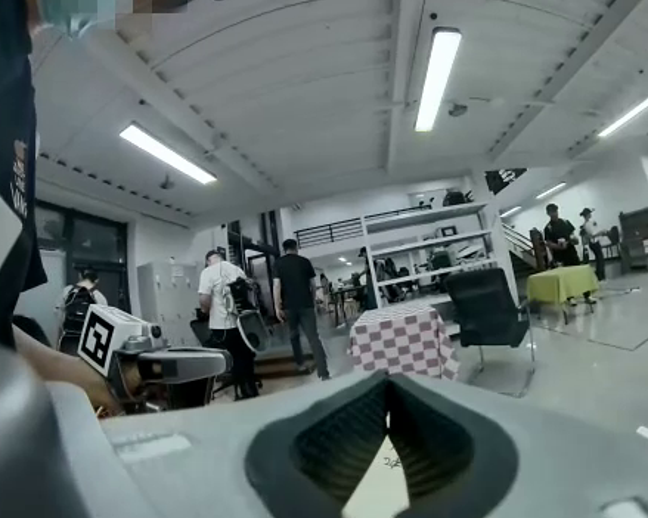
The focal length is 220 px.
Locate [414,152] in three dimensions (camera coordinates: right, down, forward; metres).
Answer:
(1.343, -1.702, 3.126)

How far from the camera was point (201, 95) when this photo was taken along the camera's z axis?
71.08 inches

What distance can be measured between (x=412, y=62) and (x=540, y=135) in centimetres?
291.2

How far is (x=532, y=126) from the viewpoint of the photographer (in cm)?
198.9

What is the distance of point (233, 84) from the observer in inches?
69.80

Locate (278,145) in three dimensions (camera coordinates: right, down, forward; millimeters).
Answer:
(-636, -1451, 2796)

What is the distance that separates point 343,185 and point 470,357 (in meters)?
3.223

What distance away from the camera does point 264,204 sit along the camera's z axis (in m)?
4.070

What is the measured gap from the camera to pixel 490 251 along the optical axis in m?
2.909

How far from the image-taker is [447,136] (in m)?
2.707

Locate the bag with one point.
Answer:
(375, 477)

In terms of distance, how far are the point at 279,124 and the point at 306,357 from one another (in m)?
3.108

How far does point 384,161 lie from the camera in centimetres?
341.3

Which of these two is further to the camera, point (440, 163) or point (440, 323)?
point (440, 163)

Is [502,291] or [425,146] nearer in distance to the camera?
[502,291]

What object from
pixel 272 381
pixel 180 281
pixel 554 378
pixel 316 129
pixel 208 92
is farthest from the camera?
pixel 180 281

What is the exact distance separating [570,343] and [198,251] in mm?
6006

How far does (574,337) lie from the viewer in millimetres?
1313
